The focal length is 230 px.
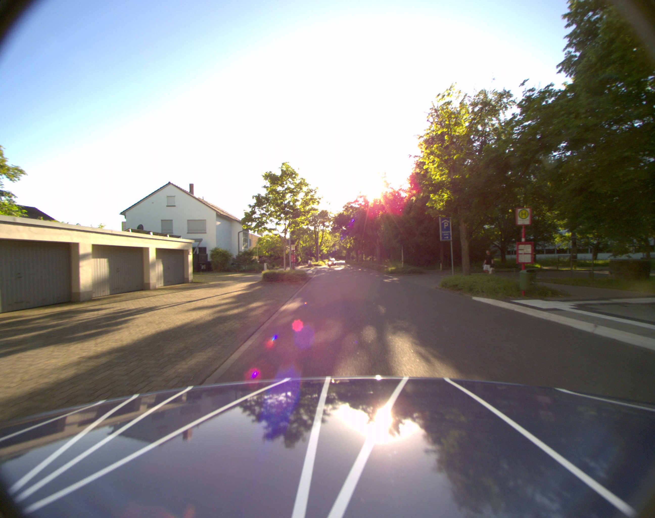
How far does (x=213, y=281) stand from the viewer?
15629 millimetres

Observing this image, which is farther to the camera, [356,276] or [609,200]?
[356,276]

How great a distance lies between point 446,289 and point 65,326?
13.4 metres

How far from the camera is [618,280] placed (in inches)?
433

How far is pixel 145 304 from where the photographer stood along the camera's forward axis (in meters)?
8.04

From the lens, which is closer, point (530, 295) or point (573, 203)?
point (530, 295)

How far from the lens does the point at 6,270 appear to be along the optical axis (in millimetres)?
6013

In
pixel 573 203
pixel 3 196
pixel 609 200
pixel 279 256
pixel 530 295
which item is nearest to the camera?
pixel 530 295

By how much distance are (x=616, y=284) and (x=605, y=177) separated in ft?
17.3

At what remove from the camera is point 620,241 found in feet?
31.9

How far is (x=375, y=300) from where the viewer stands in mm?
9087

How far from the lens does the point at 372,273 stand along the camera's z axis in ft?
88.4

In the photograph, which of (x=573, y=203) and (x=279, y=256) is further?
(x=279, y=256)

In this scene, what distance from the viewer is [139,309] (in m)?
7.41

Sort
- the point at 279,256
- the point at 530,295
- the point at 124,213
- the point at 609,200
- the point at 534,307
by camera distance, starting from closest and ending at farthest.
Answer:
1. the point at 534,307
2. the point at 530,295
3. the point at 609,200
4. the point at 124,213
5. the point at 279,256

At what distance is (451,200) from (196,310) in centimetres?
1296

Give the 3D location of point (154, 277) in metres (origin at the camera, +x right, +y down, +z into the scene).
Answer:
(-8.05, 0.72, 10.59)

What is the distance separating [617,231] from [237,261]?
2644cm

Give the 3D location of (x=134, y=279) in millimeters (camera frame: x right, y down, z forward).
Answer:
(-8350, 759, 9878)

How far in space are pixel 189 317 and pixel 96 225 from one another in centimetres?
9329

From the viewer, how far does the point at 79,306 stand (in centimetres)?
743

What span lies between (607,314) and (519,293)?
8.14ft

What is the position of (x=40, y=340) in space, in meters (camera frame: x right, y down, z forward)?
(-5.82, 1.58, 4.64)
